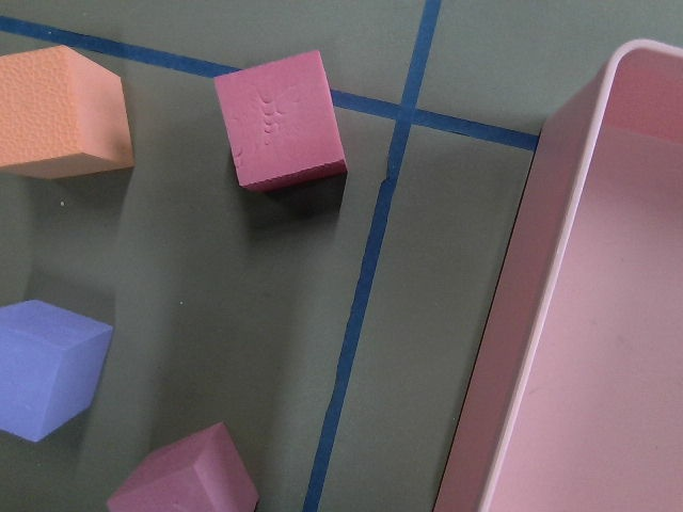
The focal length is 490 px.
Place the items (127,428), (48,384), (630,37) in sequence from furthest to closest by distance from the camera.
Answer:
(127,428), (630,37), (48,384)

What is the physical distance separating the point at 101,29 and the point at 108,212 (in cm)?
12.2

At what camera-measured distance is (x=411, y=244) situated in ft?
1.074

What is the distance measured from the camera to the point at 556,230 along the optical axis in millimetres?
232

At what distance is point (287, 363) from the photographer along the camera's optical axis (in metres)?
0.337

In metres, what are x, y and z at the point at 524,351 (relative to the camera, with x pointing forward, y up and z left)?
(0.231, -0.046, -0.085)

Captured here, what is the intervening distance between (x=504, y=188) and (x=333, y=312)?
0.139 meters

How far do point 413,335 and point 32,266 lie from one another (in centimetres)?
26.7

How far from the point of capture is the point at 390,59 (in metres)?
0.320

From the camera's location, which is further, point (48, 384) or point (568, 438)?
point (568, 438)

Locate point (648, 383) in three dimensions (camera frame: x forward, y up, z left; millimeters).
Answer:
(323, -85, -201)

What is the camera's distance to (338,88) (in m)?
0.323

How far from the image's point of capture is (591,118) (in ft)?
0.728

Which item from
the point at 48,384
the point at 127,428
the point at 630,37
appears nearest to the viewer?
the point at 48,384

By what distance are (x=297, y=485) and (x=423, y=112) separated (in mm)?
268

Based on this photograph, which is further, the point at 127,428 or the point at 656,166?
the point at 127,428

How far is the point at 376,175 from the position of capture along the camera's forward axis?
1.067 ft

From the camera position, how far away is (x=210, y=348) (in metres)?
0.339

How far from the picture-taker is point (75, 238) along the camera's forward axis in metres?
0.339

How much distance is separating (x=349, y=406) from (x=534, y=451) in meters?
0.127

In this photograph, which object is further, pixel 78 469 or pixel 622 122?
pixel 78 469

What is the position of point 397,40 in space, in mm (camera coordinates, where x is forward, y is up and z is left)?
(319, 139, -35)

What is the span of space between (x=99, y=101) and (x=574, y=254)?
1.026 feet
